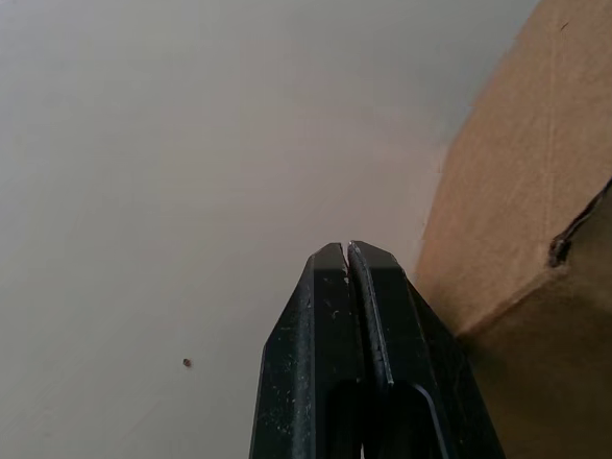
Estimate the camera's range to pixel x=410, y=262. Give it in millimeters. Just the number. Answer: 119
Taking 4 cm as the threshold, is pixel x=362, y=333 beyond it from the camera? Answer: yes
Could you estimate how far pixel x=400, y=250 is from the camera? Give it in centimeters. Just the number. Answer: 12.1
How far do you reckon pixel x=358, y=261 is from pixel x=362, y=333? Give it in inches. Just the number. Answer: 0.6
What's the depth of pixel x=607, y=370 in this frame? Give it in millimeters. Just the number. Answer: 61
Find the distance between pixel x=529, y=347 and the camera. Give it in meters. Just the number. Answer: 0.060
